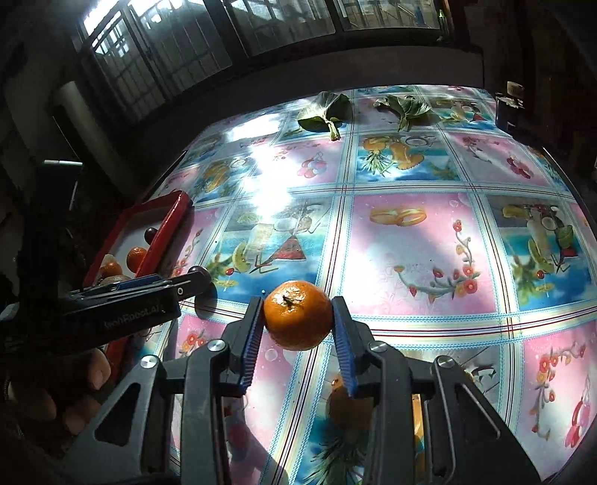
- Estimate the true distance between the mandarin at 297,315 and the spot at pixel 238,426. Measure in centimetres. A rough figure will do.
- 10 cm
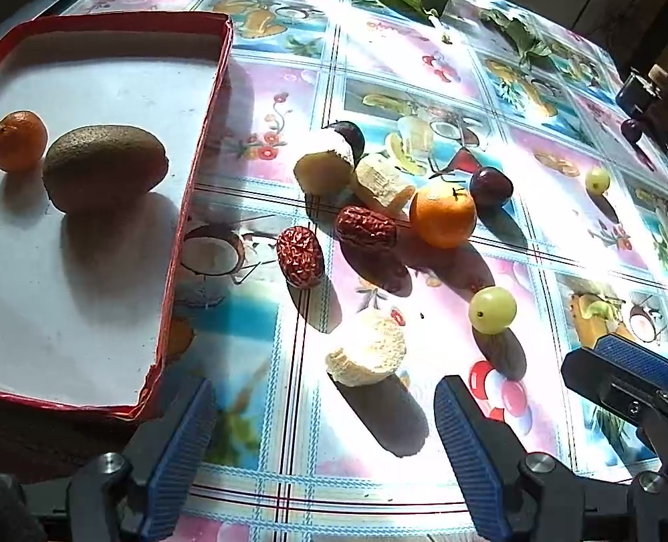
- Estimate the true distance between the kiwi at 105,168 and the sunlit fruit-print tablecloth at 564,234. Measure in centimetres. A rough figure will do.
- 28 cm
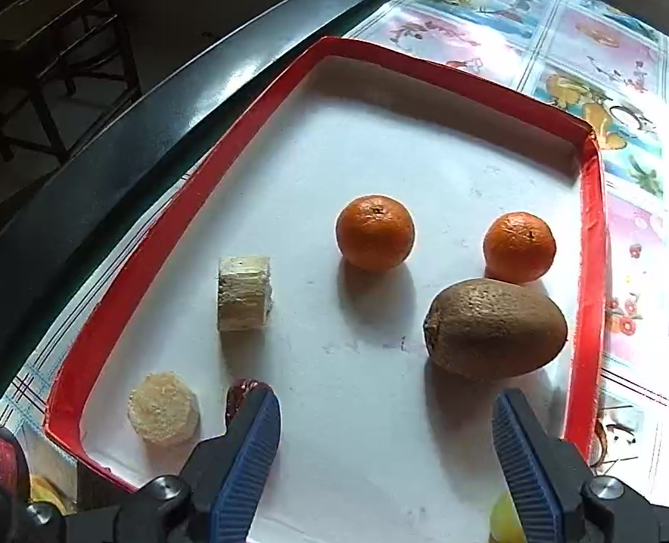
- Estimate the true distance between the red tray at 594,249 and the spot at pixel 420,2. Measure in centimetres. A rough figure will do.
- 33 cm
